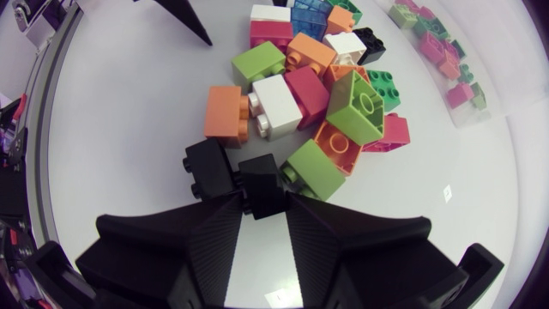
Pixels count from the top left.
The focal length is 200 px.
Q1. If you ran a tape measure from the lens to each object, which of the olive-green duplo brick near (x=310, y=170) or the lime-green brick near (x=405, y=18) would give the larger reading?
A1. the lime-green brick

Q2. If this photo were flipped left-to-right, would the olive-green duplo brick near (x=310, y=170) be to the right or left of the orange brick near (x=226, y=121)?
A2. left

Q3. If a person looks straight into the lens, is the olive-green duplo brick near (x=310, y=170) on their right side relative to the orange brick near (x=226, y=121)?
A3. no

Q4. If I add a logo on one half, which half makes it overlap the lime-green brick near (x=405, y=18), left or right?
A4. right

